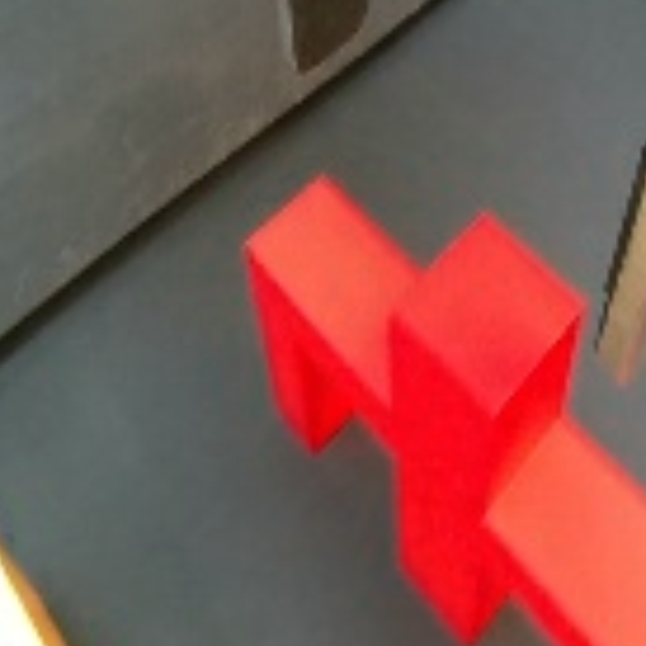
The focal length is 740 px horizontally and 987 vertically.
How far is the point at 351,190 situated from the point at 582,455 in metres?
0.166

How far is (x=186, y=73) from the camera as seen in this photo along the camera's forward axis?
31.2 cm

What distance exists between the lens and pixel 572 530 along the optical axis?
16.6cm

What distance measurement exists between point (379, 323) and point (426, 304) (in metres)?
0.042

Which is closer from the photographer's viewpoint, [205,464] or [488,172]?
[205,464]

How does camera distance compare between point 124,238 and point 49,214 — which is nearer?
point 49,214

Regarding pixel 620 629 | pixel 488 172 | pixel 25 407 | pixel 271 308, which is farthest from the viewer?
pixel 488 172

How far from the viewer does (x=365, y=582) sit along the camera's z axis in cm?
23.6

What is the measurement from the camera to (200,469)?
26.1cm

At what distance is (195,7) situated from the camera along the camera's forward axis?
31.3 cm

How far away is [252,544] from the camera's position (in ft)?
0.808

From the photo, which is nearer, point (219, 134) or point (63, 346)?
point (63, 346)

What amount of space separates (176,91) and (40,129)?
5.3cm

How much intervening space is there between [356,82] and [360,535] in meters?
0.176

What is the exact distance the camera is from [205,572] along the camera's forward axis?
0.799 ft

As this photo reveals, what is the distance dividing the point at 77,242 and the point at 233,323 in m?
0.064

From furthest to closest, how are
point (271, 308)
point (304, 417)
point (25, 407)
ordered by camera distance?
point (25, 407), point (304, 417), point (271, 308)

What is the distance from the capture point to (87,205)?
0.974 ft

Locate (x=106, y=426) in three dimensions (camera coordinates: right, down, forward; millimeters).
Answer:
(-76, 28, 274)

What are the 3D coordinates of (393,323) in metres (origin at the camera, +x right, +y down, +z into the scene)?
(0.016, 0.000, 0.160)

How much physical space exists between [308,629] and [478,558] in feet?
0.226

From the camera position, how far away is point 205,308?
0.296m

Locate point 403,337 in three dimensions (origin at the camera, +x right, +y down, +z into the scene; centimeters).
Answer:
(1.8, 0.2, 16.0)
